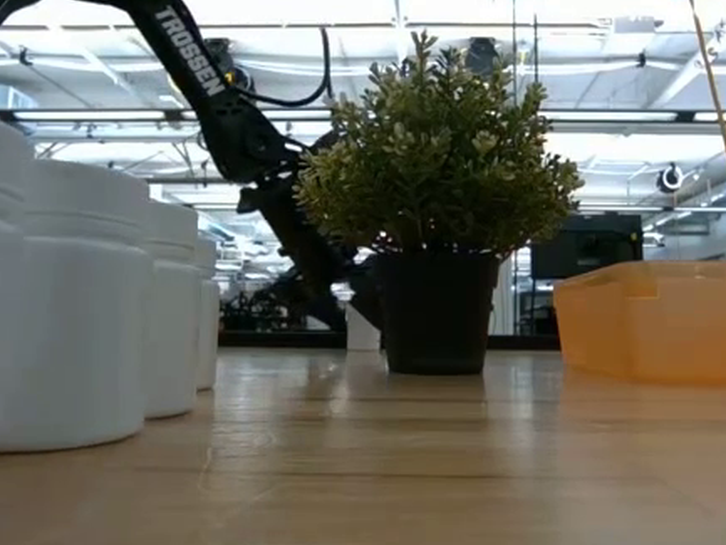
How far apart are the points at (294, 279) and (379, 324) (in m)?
0.125
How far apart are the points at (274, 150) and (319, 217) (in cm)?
8.7
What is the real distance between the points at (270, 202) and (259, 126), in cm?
7.8
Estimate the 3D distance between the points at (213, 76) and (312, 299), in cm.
27.4
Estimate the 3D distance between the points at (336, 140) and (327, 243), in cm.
12.7
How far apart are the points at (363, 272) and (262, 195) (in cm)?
13.2
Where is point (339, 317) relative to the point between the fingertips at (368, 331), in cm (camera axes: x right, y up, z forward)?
-3.8, 1.5, 1.7
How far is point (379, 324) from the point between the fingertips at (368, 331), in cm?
5.1
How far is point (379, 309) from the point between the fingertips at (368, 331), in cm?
6.1
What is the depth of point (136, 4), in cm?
51.6
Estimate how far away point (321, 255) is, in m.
0.606
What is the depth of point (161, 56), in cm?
54.5
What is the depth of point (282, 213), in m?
0.582
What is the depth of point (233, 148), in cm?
54.5
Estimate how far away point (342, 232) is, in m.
0.630
